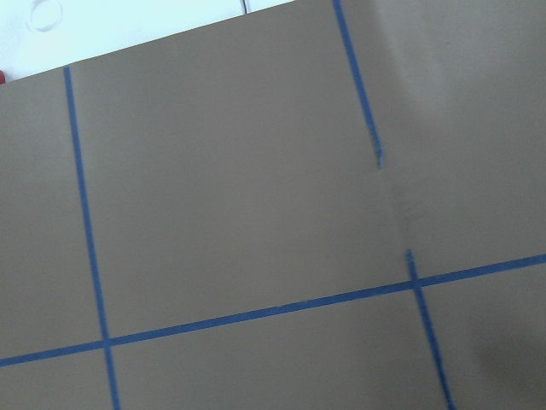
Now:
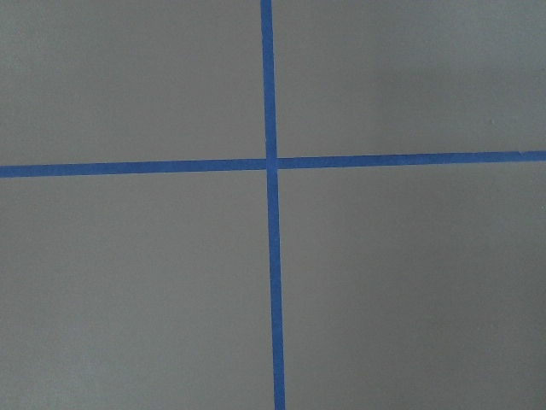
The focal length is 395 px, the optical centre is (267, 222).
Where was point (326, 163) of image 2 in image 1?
[216, 324]
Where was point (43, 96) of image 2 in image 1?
[42, 309]
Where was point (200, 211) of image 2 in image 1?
[141, 370]
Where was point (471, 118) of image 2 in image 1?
[316, 270]
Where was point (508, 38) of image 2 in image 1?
[333, 202]
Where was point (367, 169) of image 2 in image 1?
[245, 323]
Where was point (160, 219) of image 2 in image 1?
[119, 378]
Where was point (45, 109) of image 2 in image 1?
[45, 317]
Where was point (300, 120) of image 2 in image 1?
[193, 298]
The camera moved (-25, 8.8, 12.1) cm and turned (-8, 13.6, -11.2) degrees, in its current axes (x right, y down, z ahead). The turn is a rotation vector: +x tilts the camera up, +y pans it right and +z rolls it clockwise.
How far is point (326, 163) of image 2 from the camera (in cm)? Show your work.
Same point in image 1: (216, 324)
Lens distortion: small
Corrected for the turn = (216, 324) rotated by (8, -13.6, 11.2) degrees = (104, 250)
Disparity in x = 104 − 326 = -222 px
Pixels from centre = 104 − 267 = -163 px
Depth = (focal length × move right − pixels from centre × move ahead) / disparity = (395 × (-25) − (-163) × 12.1) / (-222) = (-9875 − (-1972.3)) / (-222) = -7902.7 / (-222) = 35.6 cm
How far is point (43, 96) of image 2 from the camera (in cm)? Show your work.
Same point in image 1: (42, 309)
Lens distortion: too large to triangulate
Depth by eye ≈ 33.7 cm
